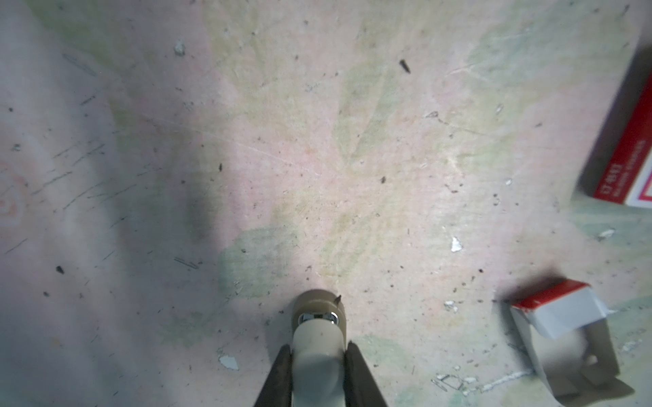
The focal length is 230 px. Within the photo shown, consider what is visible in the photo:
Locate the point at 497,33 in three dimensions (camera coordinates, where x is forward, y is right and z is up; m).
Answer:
(0.079, 0.062, 0.061)

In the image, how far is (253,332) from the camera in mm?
127

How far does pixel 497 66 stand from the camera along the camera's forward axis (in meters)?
0.08

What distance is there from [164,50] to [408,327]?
6.20 inches

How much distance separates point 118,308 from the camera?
12.7cm

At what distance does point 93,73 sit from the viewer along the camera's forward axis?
0.09m

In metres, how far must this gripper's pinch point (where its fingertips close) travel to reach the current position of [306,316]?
0.02

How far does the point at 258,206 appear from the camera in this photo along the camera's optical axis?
10.4cm

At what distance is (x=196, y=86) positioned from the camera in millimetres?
89

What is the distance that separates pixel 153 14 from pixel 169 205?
68mm

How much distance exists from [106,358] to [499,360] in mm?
230

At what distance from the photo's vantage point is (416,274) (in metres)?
0.11

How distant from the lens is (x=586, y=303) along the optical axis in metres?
0.09

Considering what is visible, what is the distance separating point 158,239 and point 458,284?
14.7 centimetres

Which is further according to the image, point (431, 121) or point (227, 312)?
point (227, 312)

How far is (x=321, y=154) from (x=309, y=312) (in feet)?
0.22

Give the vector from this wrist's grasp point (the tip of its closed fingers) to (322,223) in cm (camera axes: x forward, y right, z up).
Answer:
(1.0, 0.3, 5.0)

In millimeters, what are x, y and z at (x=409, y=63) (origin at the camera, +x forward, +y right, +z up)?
(83, 34, 54)

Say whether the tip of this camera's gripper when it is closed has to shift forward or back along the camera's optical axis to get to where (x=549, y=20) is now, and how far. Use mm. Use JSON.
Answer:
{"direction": "back", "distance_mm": 17}

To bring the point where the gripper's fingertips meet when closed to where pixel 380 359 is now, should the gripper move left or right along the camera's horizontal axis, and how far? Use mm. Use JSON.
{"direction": "right", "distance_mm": 37}

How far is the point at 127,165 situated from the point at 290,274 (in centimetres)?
8.6

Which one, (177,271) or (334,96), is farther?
(177,271)

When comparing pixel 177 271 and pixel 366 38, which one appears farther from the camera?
pixel 177 271

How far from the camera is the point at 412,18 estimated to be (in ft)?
0.26

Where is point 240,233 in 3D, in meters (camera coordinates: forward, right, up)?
(0.108, -0.036, -0.005)
